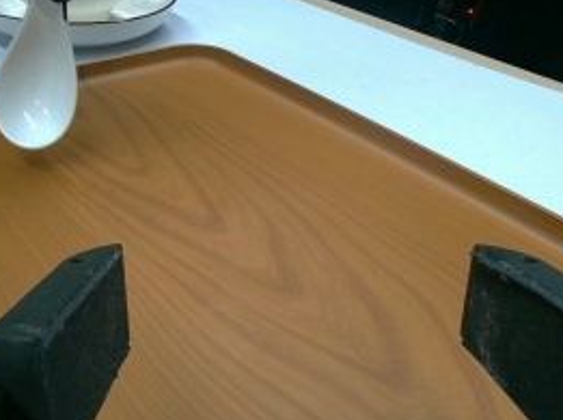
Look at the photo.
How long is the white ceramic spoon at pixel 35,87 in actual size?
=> 6.8 cm.
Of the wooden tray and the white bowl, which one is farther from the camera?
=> The white bowl.
